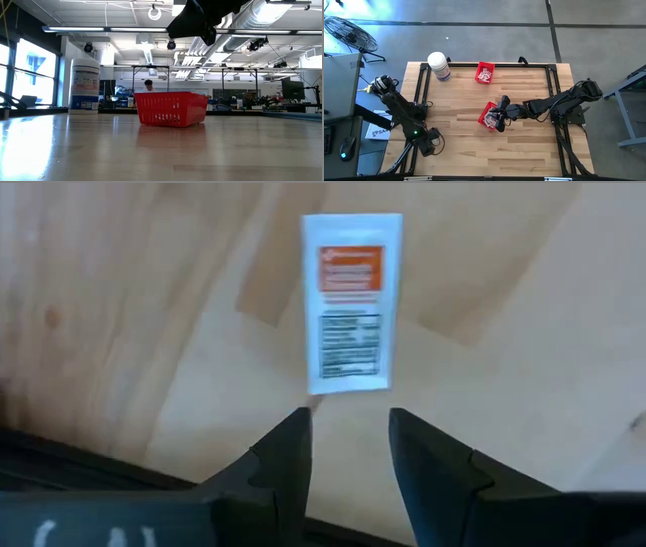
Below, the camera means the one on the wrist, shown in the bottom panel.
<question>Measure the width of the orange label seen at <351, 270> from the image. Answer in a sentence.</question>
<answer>To grasp the orange label seen at <351, 270>, the gripper must open about 1.4 cm.</answer>
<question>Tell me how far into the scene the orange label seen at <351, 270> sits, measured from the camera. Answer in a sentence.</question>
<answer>The orange label seen at <351, 270> appears at a camera distance of 10.8 cm.</answer>
